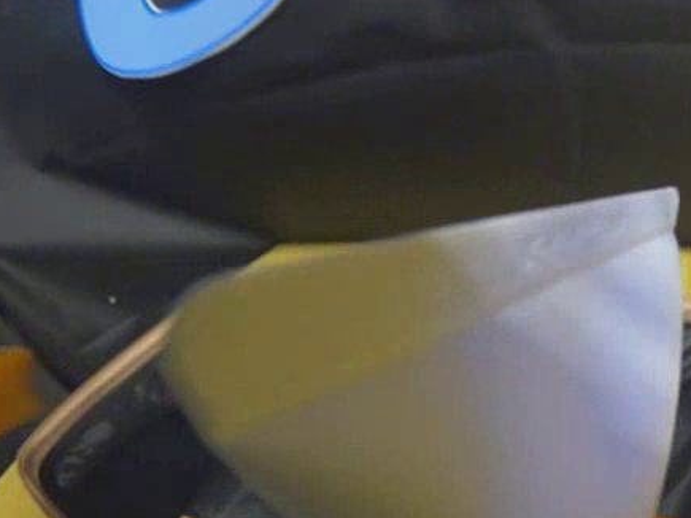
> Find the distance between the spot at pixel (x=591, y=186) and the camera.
0.364 m
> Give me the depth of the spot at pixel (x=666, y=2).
0.219 m
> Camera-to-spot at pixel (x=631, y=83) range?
0.279 m
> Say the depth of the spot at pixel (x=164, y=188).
0.546 m
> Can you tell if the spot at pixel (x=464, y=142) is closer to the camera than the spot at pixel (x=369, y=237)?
yes
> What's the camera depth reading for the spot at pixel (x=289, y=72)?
0.436 m
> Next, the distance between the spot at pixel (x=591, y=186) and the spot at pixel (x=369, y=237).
0.280 m
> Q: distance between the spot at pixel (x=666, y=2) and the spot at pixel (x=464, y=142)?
0.221 m
